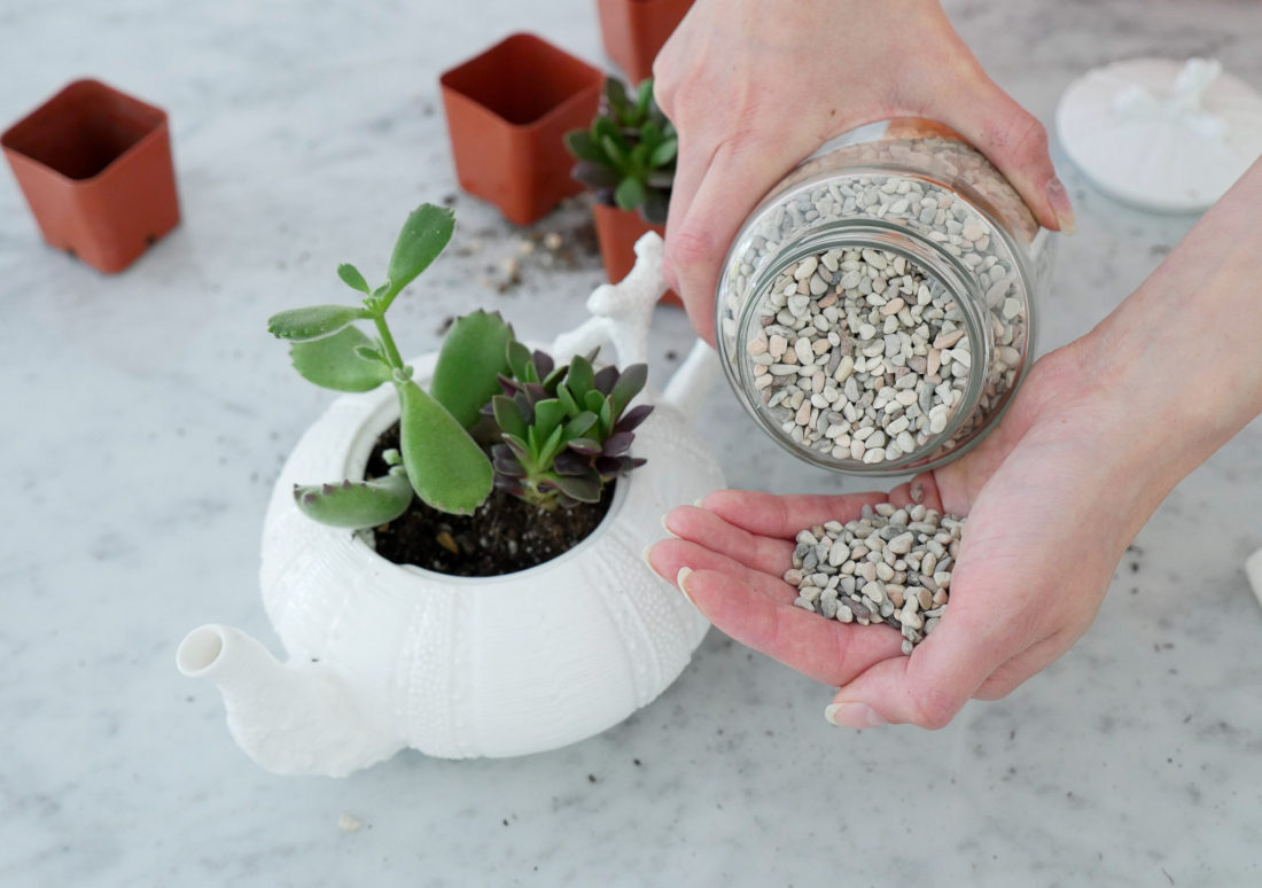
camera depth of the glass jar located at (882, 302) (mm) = 549
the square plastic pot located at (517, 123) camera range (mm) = 804
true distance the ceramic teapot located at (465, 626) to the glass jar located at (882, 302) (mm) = 163
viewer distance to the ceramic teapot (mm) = 542
